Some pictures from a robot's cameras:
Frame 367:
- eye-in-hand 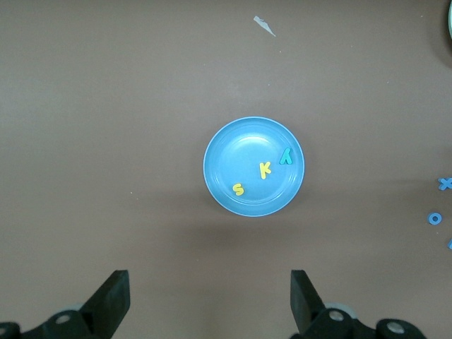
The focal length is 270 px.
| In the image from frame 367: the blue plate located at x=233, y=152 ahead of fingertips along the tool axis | 39.4 cm |
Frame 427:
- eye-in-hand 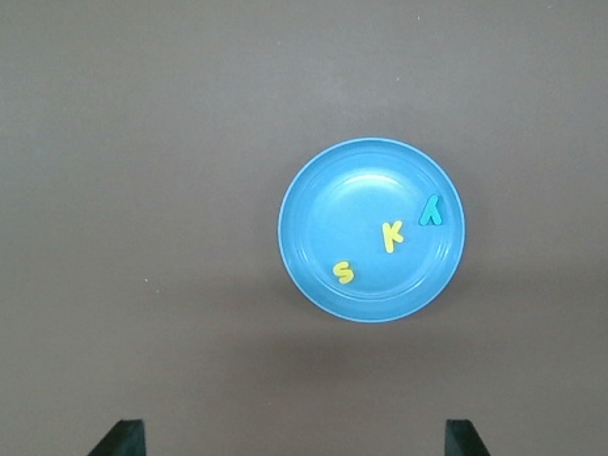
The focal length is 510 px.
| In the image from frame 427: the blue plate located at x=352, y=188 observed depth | 55.1 cm |
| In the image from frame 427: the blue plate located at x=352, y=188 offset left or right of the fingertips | 3.4 cm right |
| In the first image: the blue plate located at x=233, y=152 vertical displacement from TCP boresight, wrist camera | 6.9 cm up |
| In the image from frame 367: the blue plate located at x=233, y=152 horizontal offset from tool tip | 2.0 cm right |
